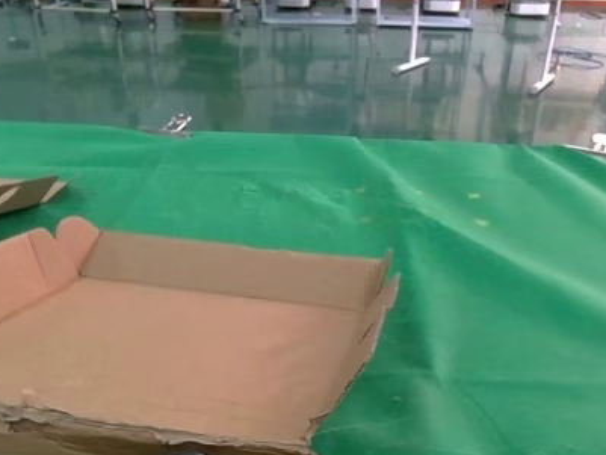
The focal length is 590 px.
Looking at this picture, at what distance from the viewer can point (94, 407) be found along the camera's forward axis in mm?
289

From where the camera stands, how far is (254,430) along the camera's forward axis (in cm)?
26.7

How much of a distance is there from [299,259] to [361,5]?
4.46m

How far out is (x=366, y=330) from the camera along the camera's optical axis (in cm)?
35.1

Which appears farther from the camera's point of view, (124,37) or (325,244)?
(124,37)

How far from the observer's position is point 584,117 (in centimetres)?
296.9

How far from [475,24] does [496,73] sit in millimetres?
1076

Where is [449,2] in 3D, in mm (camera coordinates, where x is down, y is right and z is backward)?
(-1571, 1028, -4247)

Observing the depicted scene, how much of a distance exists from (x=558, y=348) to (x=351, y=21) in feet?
14.41

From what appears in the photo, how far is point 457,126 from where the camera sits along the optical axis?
2.89 meters

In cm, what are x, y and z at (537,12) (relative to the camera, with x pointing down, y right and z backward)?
(-158.4, 173.5, -445.7)

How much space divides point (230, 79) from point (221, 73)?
123 mm

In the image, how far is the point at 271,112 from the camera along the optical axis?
3.11 metres

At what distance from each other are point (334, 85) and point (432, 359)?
125.67 inches

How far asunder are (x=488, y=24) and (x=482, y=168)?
13.822 feet

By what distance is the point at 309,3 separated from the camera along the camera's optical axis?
4.64 m

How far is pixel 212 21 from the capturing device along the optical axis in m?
4.76

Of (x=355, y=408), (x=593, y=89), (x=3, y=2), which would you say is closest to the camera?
(x=355, y=408)

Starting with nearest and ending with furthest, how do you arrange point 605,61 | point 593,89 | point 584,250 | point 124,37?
1. point 584,250
2. point 593,89
3. point 605,61
4. point 124,37

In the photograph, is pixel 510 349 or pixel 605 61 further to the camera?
pixel 605 61

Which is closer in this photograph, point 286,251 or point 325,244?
point 286,251

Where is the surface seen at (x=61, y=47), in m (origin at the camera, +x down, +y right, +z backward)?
(-1.247, -1.685, -4.270)

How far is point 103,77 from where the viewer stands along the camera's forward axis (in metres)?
3.70
